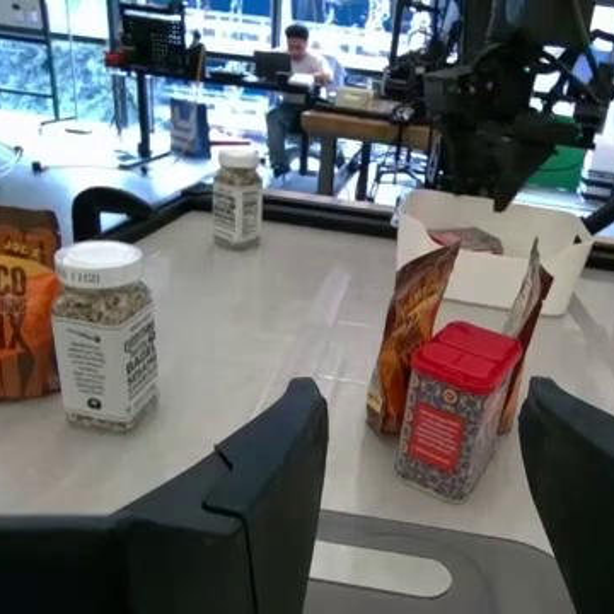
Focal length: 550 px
Operator: The grey tray at [382, 572]: lateral and vertical shift needed to align the TCP? Give it in inches.
Robot: left: 0.2; down: 6.5
Operator: The packet at [417, 335]: still ahead of the fingertips after they advance 5.2 inches in the direction they face? (yes/no)
Robot: yes
Operator: Along the tool's pointing axis, how far past the tip is the grey tray at [382, 572]? Give it in inches. Just the number.
Robot: 4.8
Operator: aligned with the packet at [417, 335] within 1.7 inches? (yes/no)
Robot: no
